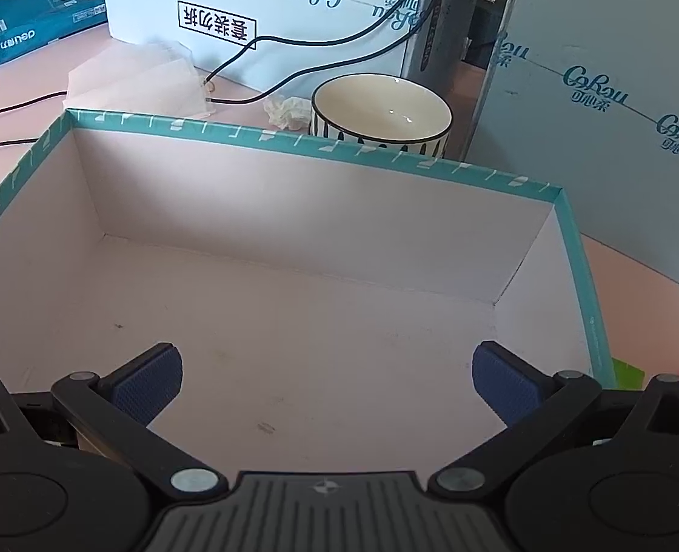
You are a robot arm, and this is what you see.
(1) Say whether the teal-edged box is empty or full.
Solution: The teal-edged box is empty.
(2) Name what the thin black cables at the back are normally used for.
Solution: Carrying power or signals
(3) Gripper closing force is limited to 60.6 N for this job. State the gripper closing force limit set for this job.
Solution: The gripper closing force limit is 60.6 N.
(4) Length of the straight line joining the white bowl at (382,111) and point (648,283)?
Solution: 29.5cm
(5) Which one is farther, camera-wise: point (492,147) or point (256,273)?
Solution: point (492,147)
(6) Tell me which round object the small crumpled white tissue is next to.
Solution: The small crumpled tissue is next to the bowl with dark stripes.
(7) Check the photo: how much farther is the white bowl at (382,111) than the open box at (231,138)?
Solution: 13.0cm
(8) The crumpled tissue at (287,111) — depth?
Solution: 40.7cm
